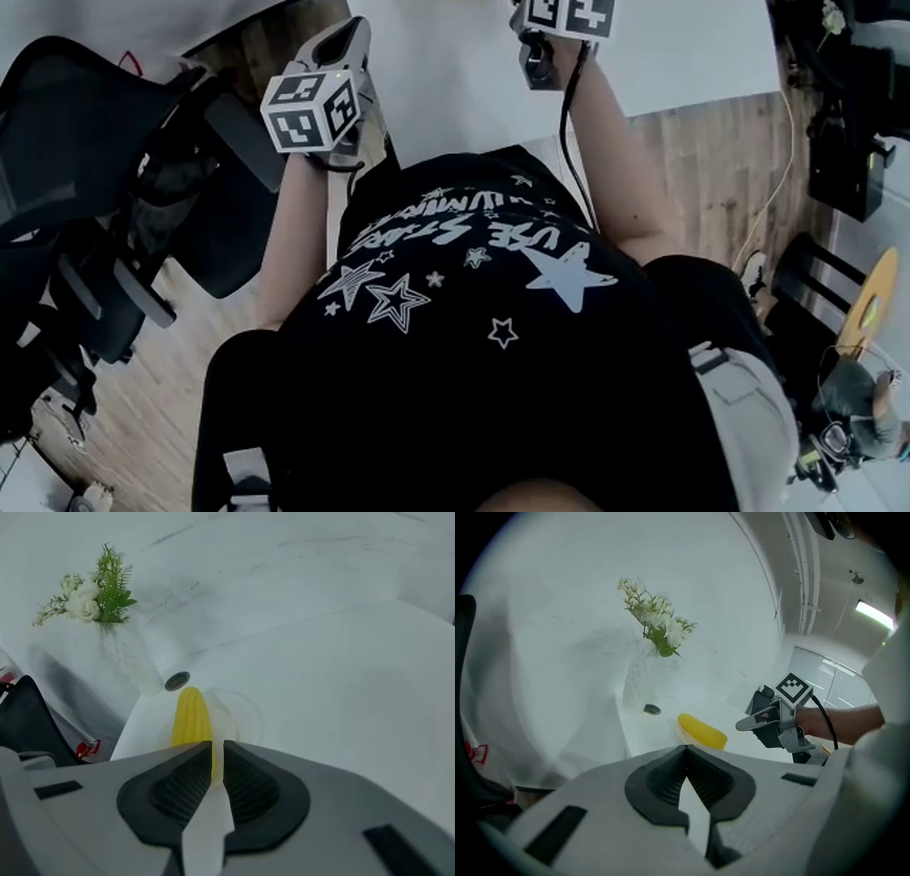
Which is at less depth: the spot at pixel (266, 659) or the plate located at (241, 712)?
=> the plate located at (241, 712)
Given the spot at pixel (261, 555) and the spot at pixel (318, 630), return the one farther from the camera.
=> the spot at pixel (318, 630)
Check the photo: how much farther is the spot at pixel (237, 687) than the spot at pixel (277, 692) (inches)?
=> around 1.6 inches
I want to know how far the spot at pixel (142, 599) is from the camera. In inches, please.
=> around 12.0 inches
